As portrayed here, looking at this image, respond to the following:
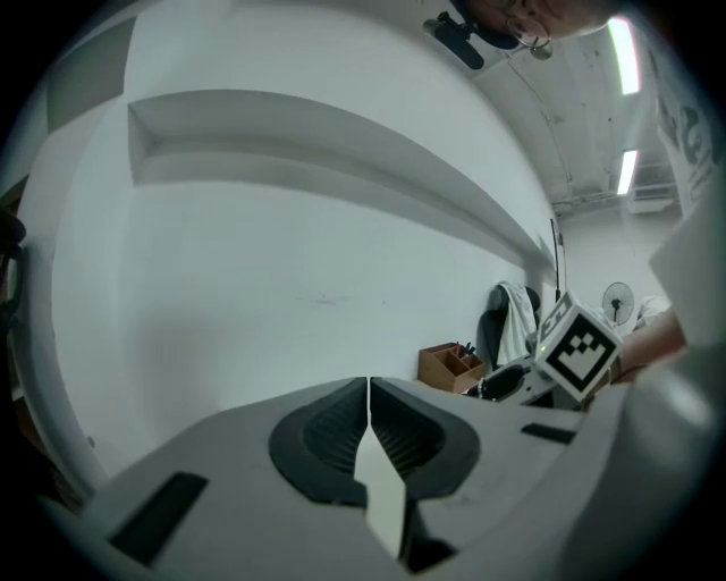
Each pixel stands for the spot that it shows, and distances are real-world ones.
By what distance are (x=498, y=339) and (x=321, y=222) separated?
94.7 cm

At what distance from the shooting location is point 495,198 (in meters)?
0.59

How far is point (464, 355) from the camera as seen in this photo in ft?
1.89

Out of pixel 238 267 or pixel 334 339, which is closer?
pixel 238 267

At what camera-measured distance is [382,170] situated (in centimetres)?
52.1

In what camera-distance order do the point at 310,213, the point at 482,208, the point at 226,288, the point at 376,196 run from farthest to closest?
the point at 482,208 → the point at 376,196 → the point at 310,213 → the point at 226,288

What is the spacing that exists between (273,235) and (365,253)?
0.25m

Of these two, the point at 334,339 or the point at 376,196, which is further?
the point at 376,196

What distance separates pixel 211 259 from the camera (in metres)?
0.32

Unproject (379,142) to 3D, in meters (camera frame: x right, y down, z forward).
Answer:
(0.043, -0.411, 0.392)

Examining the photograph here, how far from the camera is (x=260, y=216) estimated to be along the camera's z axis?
36.6 centimetres

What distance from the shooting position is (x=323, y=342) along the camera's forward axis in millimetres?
437

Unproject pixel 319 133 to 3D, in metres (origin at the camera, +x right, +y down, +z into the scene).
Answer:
(-0.120, -0.419, 0.357)

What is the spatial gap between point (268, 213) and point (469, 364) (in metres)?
0.81

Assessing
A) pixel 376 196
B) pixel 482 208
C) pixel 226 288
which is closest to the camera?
pixel 226 288

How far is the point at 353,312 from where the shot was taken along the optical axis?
475 mm

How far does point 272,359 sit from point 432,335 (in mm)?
544

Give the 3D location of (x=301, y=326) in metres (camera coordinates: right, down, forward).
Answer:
(-0.159, 0.094, 0.412)

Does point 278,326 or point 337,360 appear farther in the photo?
point 337,360

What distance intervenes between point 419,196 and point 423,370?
0.65m

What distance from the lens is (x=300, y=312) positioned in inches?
16.20

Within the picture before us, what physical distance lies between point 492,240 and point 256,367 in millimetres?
1260

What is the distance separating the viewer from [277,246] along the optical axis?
387 mm
